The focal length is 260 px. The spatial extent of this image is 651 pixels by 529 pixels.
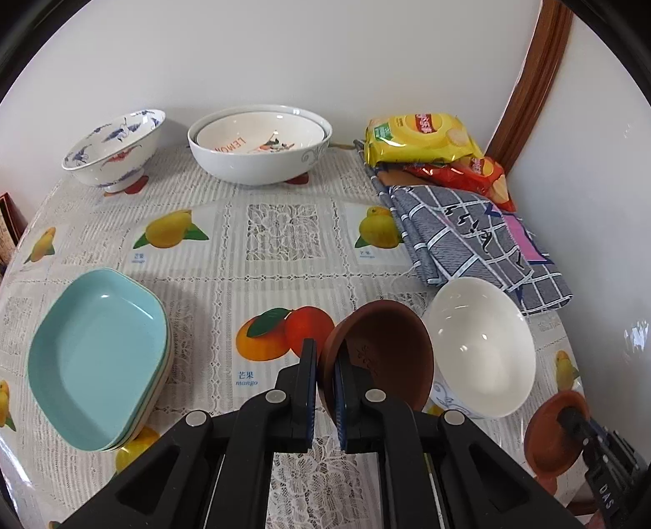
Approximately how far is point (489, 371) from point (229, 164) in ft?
1.147

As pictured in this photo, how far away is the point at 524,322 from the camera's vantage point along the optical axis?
0.599 feet

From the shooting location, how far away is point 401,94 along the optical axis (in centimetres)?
39.2

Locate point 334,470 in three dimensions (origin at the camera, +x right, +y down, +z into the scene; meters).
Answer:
(0.007, 0.150, 0.143)

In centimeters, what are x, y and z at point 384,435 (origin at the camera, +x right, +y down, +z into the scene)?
(1.6, 4.6, 5.7)

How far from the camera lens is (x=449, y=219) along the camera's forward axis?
290 millimetres

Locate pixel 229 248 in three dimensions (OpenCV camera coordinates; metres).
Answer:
(-0.099, -0.017, 0.251)

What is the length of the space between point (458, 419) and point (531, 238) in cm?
39.3

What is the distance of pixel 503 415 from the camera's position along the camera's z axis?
128 millimetres

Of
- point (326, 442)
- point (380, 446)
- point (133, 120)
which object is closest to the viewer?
point (380, 446)

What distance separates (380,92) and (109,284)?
496 millimetres

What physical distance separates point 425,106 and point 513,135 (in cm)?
24.2

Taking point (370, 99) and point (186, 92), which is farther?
point (370, 99)

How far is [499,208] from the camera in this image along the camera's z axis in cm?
34.9

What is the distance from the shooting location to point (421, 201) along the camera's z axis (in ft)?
0.908

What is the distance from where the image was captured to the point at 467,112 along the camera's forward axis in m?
0.425

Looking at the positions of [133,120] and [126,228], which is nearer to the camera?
[126,228]

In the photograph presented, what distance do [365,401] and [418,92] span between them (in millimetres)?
521

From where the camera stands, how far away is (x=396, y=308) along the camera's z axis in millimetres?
123

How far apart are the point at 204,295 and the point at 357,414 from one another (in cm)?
18.9

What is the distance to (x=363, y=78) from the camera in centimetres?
36.3

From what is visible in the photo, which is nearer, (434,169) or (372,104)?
(434,169)

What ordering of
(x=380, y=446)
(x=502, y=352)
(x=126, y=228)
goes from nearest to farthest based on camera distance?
1. (x=380, y=446)
2. (x=502, y=352)
3. (x=126, y=228)
